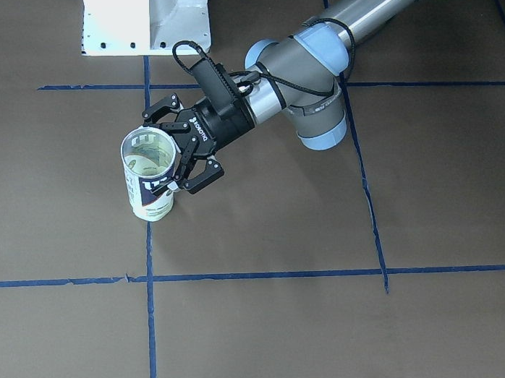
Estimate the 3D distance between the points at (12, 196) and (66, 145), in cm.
13.7
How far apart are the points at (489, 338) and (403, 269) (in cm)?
16.9
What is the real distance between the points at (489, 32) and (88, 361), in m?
1.087
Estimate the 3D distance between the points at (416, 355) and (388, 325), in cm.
6.1
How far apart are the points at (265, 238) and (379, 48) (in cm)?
51.9
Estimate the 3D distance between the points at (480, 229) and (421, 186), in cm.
12.4
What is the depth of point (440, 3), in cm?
112.7
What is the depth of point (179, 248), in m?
0.855
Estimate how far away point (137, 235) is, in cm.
86.5
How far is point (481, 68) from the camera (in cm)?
106.1
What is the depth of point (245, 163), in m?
0.930
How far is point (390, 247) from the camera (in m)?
0.879
